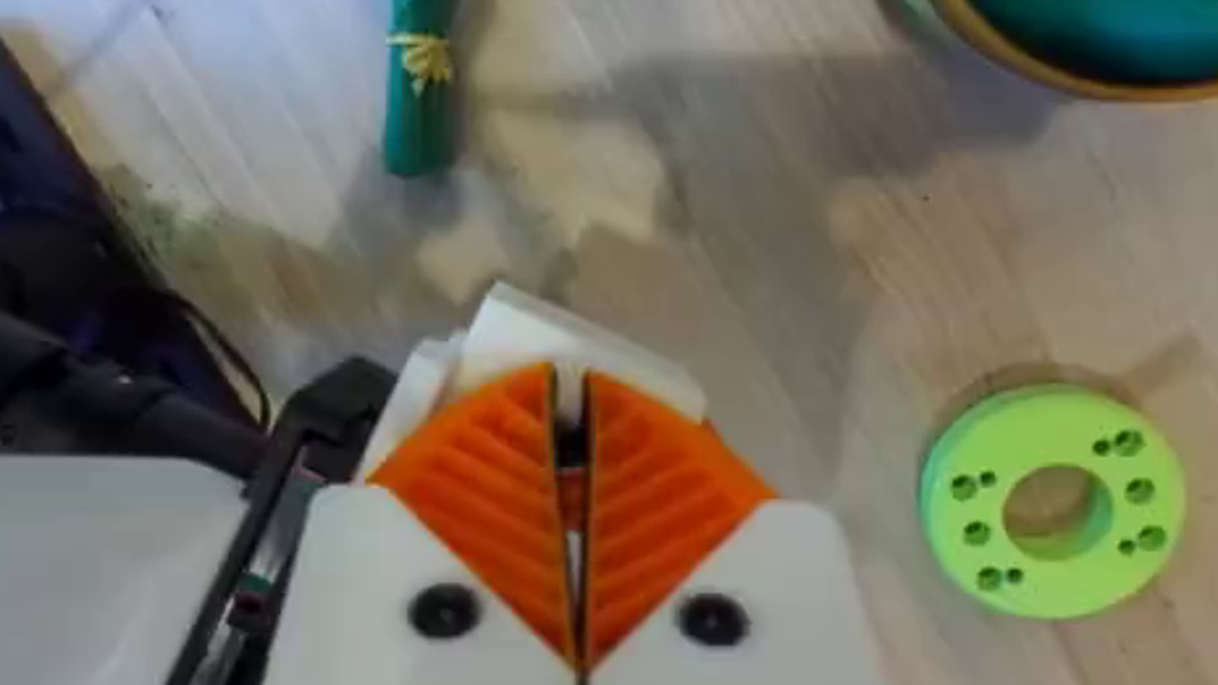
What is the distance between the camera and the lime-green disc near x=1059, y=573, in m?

0.354

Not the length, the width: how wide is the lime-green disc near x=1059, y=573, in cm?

9.1

